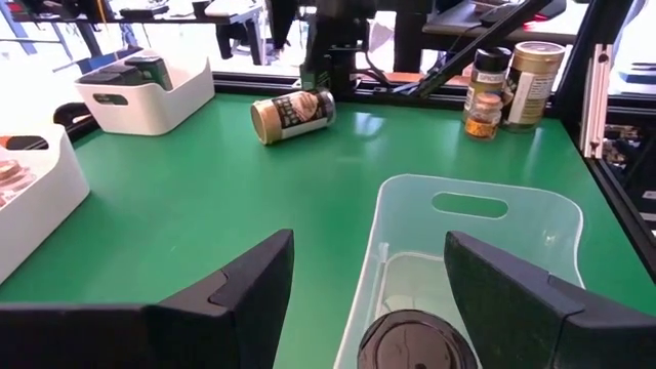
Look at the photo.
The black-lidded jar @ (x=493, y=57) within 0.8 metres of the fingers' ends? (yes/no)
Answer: yes
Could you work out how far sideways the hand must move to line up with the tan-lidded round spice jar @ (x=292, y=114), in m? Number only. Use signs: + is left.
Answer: 0.064
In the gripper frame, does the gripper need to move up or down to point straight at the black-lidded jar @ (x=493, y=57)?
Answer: up
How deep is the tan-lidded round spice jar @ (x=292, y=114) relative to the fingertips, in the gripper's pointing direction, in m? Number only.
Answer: 0.363
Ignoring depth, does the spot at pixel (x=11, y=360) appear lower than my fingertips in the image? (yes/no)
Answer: yes
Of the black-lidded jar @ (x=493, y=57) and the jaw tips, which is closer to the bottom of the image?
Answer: the jaw tips
